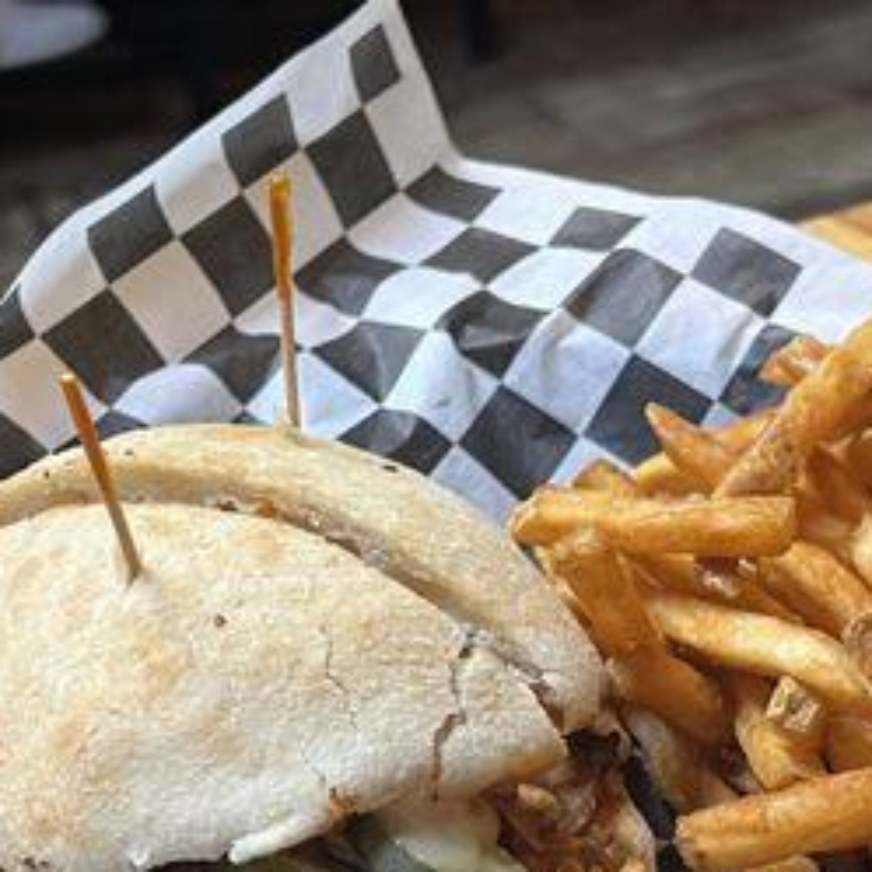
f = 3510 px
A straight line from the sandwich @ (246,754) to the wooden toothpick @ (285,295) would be 9.0 cm long.
